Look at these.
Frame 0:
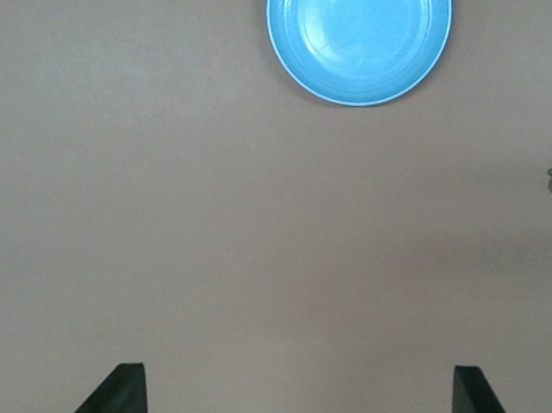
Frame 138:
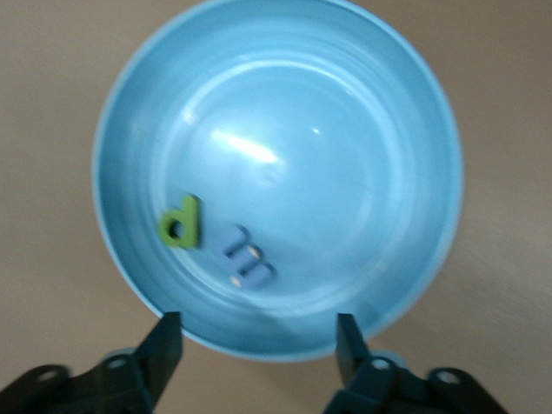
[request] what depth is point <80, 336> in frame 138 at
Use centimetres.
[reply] 23.0
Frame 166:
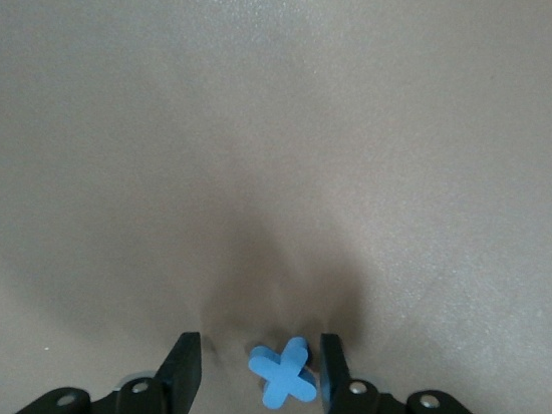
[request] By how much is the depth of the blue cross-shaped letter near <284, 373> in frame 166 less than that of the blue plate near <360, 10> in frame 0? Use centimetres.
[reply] 42.6
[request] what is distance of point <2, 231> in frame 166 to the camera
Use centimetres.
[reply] 16.0
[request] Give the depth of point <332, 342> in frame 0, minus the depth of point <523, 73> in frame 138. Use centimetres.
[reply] 46.3
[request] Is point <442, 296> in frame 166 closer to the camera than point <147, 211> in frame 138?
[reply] Yes
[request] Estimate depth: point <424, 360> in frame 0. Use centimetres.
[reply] 63.9
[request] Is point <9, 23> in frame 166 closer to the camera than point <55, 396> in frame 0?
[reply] Yes
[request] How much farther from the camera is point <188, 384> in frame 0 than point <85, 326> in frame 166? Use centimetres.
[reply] 51.9
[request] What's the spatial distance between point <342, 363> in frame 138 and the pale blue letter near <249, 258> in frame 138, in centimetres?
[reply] 8.7
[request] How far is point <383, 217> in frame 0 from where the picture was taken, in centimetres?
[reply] 61.3
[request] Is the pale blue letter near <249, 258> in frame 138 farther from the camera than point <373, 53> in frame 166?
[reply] Yes
